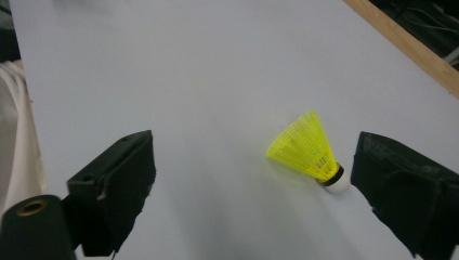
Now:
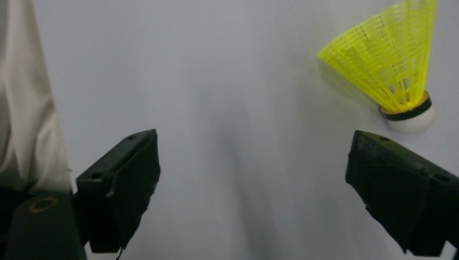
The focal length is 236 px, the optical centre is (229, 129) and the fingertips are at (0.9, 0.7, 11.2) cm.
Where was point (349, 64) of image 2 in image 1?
[286, 156]
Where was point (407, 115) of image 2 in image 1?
[333, 180]
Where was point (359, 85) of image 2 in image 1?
[298, 167]
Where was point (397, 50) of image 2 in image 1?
[310, 142]
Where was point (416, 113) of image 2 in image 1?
[338, 177]
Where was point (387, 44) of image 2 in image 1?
[303, 140]
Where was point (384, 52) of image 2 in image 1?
[304, 145]
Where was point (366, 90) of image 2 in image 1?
[304, 170]
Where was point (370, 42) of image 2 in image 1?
[294, 141]
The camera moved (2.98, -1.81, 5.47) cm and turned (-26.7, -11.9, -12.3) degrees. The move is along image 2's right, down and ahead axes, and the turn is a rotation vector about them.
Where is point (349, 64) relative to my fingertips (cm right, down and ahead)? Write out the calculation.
In image 1: (286, 156)
Lens distortion: small
Corrected for the turn = (286, 156) rotated by (26.7, 11.9, 12.3) degrees = (351, 60)
Parallax in y = 60 - 64 = -4 px, too small to triangulate
Estimated depth ≈ 15.7 cm
Right of the camera = (x - centre x) * depth / focal length = (349 - 229) * 15.7 / 236 = 8.0 cm
Down from the camera = (y - centre y) * depth / focal length = (64 - 129) * 15.7 / 236 = -4.3 cm
From the fingertips = (right, down, depth) - fingertips = (8.0, -4.3, 15.7) - (0.9, 0.7, 11.2) = (7.1, -5.0, 4.5) cm
Between the fingers? no
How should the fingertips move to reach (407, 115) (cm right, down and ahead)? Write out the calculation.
In image 1: (333, 180)
Lens distortion: small, but the shift is too small to rely on once the turn is undone
Estimated depth ≈ 15.0 cm
Right of the camera ≈ 11.5 cm
Down from the camera ≈ -0.9 cm
From the fingertips = (right, down, depth) - fingertips = (11.5, -0.9, 15.0) - (0.9, 0.7, 11.2) = (10.6, -1.6, 3.8) cm
Between the fingers? no
